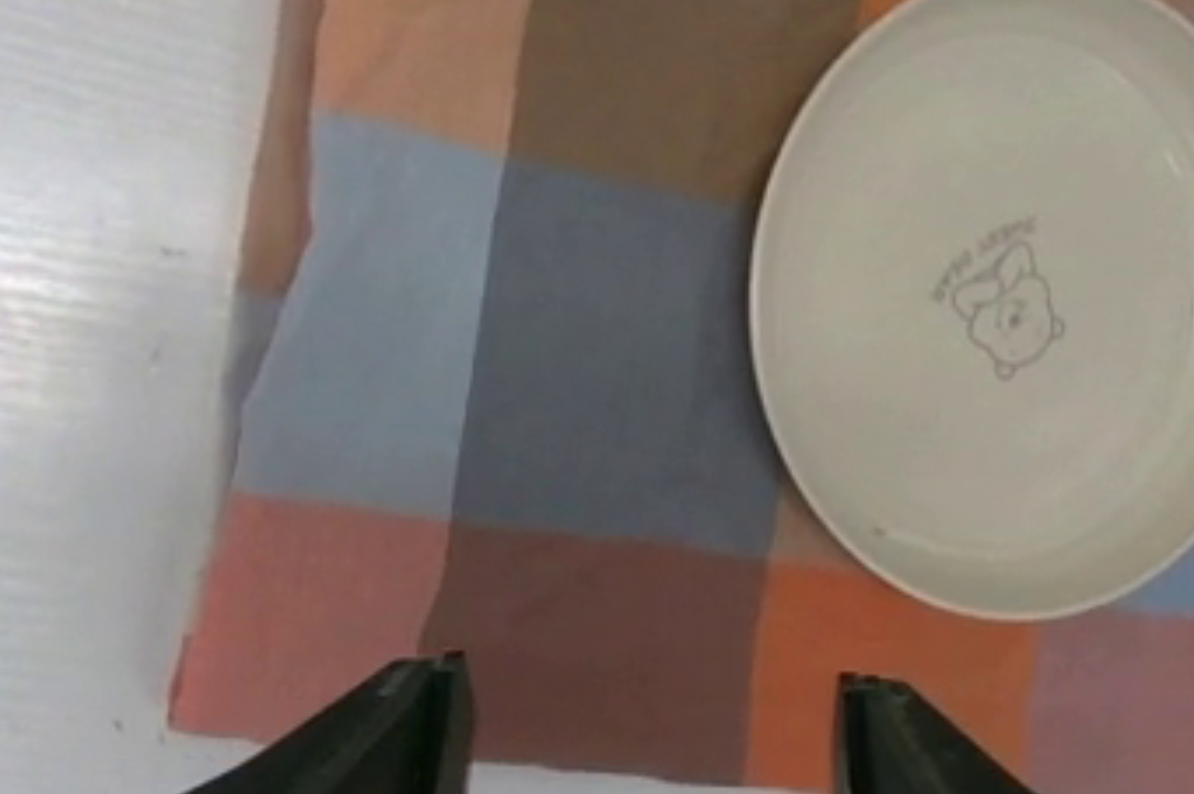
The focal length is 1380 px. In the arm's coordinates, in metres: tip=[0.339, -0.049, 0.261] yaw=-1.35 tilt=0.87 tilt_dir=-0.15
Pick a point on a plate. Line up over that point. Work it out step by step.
Plate: at (1027, 253)
Where the gripper would land: (335, 532)
Error right in the picture ≈ 0.217 m
Error up in the picture ≈ 0.084 m
Picture right, in the arm's axes = (cos(yaw), sin(yaw)) = (cos(-1.35), sin(-1.35)) = (0.219, -0.976)
Picture up, in the arm's axes = (-sin(yaw), cos(yaw)) = (0.976, 0.219)
Move = error right × picture right + error up × picture up = 0.217 × (0.219, -0.976) + 0.084 × (0.976, 0.219) = (0.130, -0.193) m
Goal = tip + move = (0.339, -0.049) + (0.130, -0.193) = (0.469, -0.242) m
Distance to move = √(0.130² + (-0.193)²) = 0.233 m
Lined up before moving (within 0.02 m)? 0.233 ≥ 0.02, so no
